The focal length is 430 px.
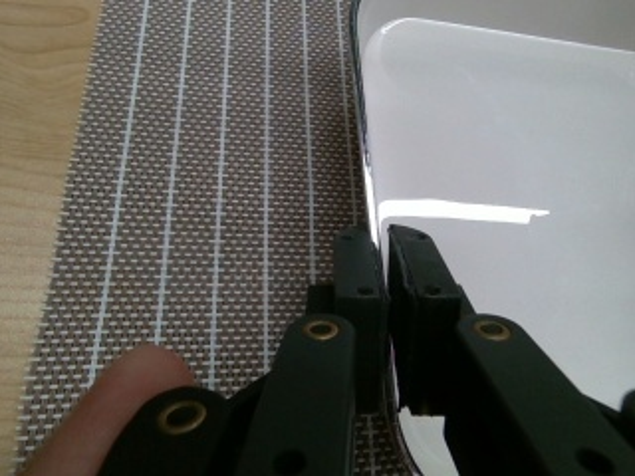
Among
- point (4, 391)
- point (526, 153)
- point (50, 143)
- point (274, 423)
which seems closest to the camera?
point (274, 423)

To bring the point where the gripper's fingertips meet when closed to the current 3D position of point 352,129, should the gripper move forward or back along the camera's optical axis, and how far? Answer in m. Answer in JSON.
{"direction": "forward", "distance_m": 0.021}

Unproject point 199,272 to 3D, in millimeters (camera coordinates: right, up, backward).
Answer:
(-30, -9, -112)

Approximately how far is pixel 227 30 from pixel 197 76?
0.02 metres

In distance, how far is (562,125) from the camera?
15.4cm

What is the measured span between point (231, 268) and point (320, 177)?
0.04 meters

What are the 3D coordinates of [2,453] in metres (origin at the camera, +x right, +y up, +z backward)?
(-0.064, -0.044, -0.091)

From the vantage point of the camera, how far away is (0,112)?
0.12 m

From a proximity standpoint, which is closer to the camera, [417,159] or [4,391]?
[4,391]

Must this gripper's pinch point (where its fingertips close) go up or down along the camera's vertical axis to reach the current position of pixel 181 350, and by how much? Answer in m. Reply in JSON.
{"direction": "down", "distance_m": 0.019}

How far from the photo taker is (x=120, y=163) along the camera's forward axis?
118 millimetres

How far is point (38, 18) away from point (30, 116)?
0.03 m

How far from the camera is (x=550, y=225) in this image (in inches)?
5.27

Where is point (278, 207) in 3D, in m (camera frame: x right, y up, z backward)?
(-0.011, 0.009, -0.123)

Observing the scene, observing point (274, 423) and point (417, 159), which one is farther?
point (417, 159)

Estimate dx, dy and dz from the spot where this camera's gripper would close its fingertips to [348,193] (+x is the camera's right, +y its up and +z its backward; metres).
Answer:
(-0.007, 0.021, -0.015)

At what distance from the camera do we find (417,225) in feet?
0.39

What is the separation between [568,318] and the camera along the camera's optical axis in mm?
121

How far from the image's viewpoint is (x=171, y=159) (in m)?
0.12

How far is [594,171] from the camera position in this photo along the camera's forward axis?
14.9cm

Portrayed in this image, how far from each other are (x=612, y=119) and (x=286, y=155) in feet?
0.42

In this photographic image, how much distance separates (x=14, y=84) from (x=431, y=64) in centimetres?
12.5

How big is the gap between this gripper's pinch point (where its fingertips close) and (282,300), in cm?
2.6

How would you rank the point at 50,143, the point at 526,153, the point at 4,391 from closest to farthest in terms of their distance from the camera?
the point at 4,391 → the point at 50,143 → the point at 526,153

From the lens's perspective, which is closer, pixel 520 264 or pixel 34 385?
pixel 34 385

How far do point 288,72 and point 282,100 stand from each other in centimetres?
1.1

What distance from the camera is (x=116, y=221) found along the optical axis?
0.11 m
